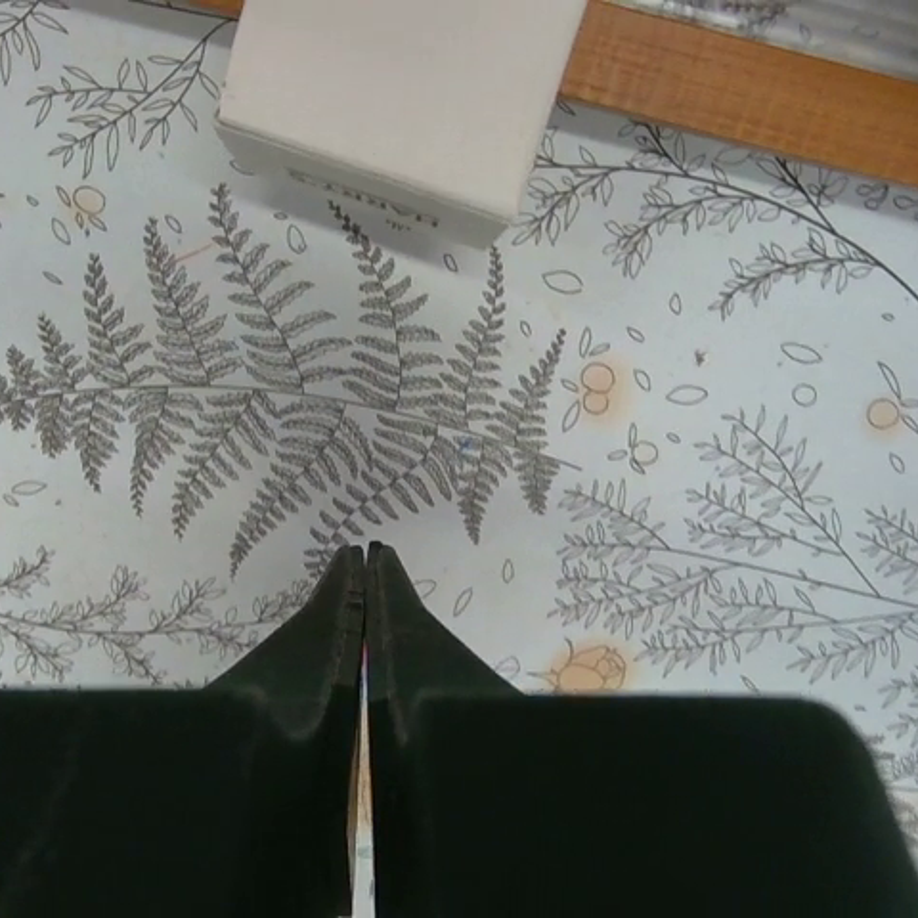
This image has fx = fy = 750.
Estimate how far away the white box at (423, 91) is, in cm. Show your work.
True size ≈ 5.4 cm
Opposite edges: (235, 34), (544, 128)
Apparent size = √((544 - 235)² + (128 - 34)²) = 323 px
Distance = focal length × true size / apparent size = 750 × 5.4 / 323 = 12.5 cm
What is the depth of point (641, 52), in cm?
16.2
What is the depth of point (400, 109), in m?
0.13
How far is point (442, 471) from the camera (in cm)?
20.3
